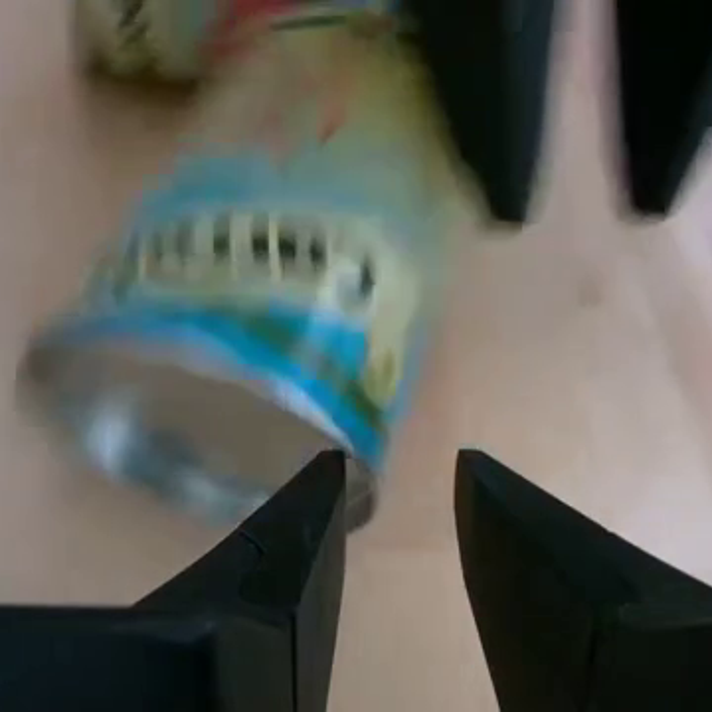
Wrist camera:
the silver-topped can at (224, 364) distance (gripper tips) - 36 mm
